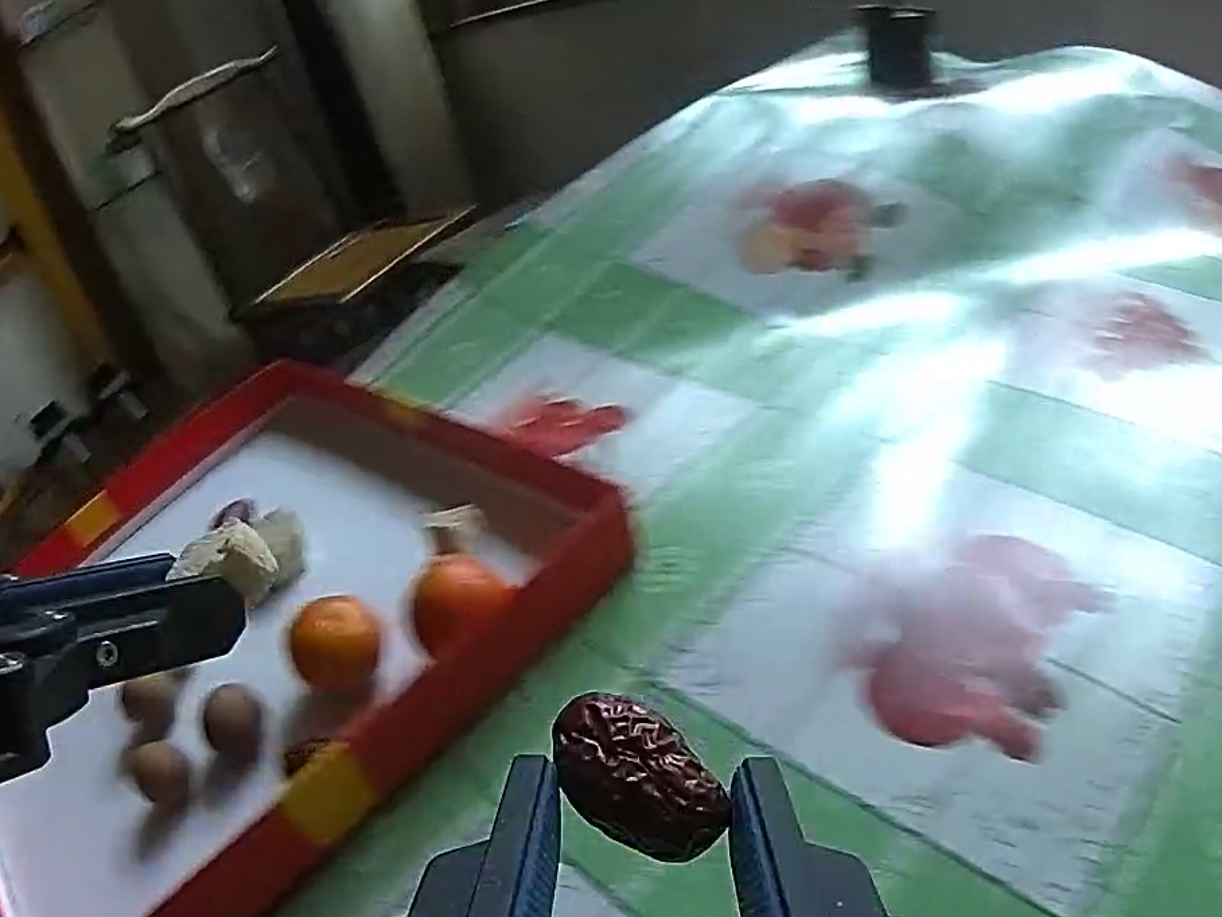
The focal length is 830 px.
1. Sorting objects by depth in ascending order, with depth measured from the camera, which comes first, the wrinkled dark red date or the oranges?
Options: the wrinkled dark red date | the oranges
the wrinkled dark red date
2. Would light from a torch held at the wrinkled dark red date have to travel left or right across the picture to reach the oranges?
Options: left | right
left
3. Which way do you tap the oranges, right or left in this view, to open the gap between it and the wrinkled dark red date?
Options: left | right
left
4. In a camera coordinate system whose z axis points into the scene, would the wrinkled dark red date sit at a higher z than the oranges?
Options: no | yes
no
